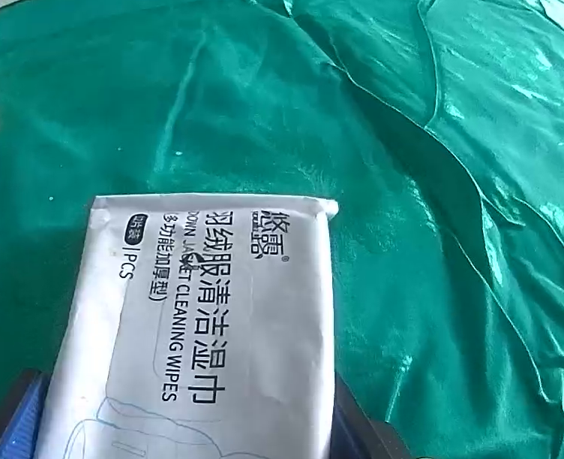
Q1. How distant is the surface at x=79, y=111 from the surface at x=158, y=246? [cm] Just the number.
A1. 13.3

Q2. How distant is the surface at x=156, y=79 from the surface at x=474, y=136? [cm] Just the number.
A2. 16.6

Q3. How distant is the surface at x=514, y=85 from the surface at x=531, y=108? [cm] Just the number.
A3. 2.3

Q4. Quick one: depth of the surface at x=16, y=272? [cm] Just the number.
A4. 14.7

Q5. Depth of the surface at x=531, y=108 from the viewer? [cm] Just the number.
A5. 24.0

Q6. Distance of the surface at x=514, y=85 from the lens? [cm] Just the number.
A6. 25.5

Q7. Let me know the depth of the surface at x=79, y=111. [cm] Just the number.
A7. 21.3

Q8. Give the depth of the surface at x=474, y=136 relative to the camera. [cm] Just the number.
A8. 21.2

